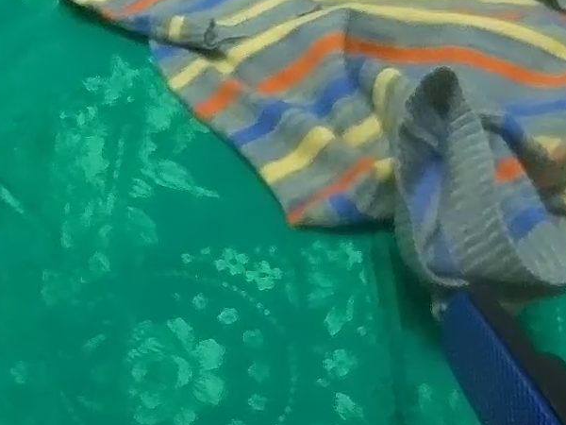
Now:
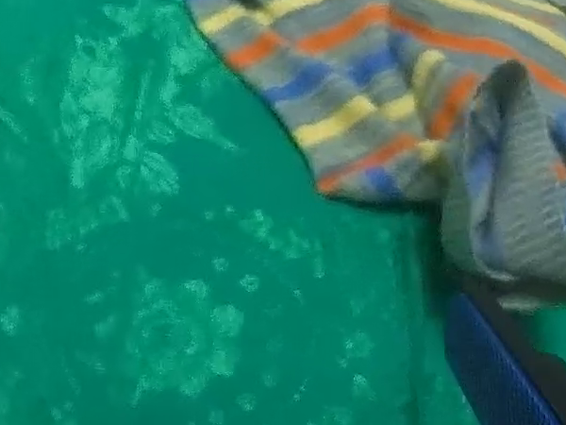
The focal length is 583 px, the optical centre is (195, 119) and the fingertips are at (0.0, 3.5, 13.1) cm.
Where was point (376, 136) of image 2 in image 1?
[338, 163]
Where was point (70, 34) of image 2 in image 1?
[54, 109]
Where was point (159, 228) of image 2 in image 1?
[144, 275]
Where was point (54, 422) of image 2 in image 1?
out of view
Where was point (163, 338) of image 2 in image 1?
[153, 375]
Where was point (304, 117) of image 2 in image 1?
[269, 155]
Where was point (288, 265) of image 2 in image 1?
[264, 295]
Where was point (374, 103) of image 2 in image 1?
[334, 131]
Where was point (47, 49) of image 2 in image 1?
[35, 126]
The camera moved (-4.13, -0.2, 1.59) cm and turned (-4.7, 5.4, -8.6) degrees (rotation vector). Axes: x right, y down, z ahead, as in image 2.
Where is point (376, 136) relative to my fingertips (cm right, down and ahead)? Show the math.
Match in image 1: (338, 163)
Lens distortion: small
With the camera's turn undone = (338, 163) rotated by (4.7, -5.4, 8.6) degrees = (276, 131)
Disparity in x = 276 - 376 = -100 px
Pixels from centre = 276 - 195 = 81 px
Depth = (focal length * move right - pixels from centre * move ahead) / disparity = (583 * (-4.13) - 81 * 1.59) / (-100) = (-2407.79 - 128.79) / (-100) = -2536.58 / (-100) = 25.4 cm
Right of the camera ≈ 8.2 cm
Down from the camera ≈ 0.8 cm
Offset = (right, down, depth) - fingertips = (8.2, 0.8, 25.4) - (0.0, 3.5, 13.1) = (8.2, -2.7, 12.3) cm
Would closing now pinch that exact spot? no
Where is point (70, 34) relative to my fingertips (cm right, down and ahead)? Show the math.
Match in image 1: (54, 109)
Lens distortion: small
With the camera's turn undone = (54, 109) rotated by (4.7, -5.4, 8.6) degrees = (0, 34)
Disparity in x = 0 - 70 = -70 px
Pixels from centre = 0 - 195 = -195 px
Depth = (focal length * move right - pixels from centre * move ahead) / disparity = (583 * (-4.13) - (-195) * 1.59) / (-70) = (-2407.79 - (-310.05)) / (-70) = -2097.74 / (-70) = 30.0 cm
Right of the camera ≈ -6.6 cm
Down from the camera ≈ -4.5 cm
Offset = (right, down, depth) - fingertips = (-6.6, -4.5, 30.0) - (0.0, 3.5, 13.1) = (-6.6, -8.0, 16.9) cm
Would closing now pinch that exact spot? no
